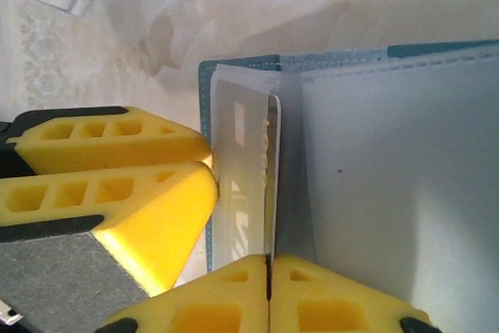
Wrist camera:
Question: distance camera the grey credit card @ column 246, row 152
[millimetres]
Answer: 129 mm.

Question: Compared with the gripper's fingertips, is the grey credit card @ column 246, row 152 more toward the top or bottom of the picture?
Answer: Top.

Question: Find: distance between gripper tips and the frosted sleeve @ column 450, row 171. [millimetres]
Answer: 46 mm.

